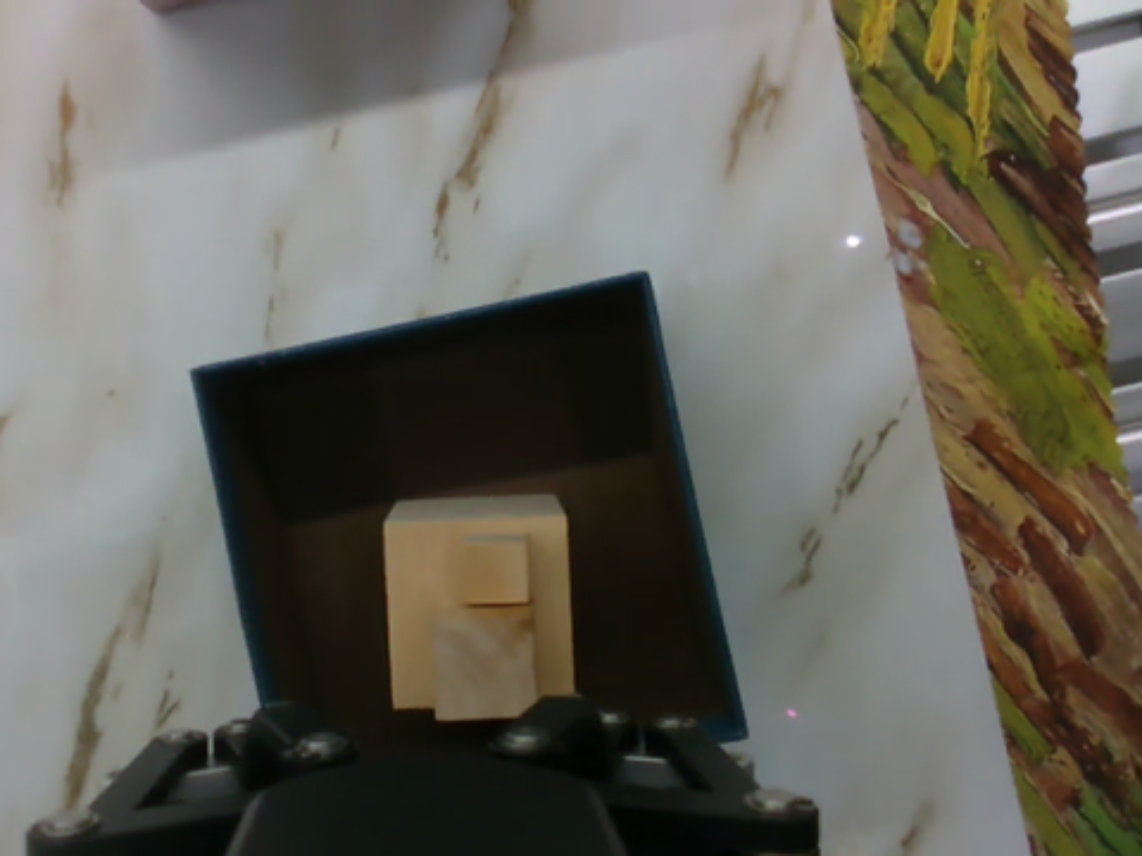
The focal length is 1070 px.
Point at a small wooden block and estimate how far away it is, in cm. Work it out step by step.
Location: (486, 633)
Edges: (485, 607), (485, 719)
Size in pixels = 719 - 607 = 112 px
Real size ≈ 3.2 cm
Distance = focal length × real size / size in pixels = 1070 × 3.2 / 112 = 30.6 cm
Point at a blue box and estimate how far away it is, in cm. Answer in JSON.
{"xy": [496, 400], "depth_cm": 39.7}
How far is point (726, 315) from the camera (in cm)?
39.3
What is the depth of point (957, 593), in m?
0.392
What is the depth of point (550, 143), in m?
0.395
